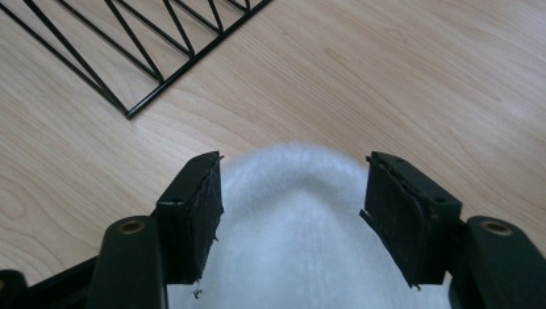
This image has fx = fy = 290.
**Estimate how far from the lens pixel x=411, y=104 is. Report lengths in millimeters. Just the number.**
227

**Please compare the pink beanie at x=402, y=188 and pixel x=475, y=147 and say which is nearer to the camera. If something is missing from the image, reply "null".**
null

**Locate the fluffy white knit beanie and estimate the distance from the camera (millimeters). If something is missing from the image, reply "null".**
x=301, y=238, 165 millimeters

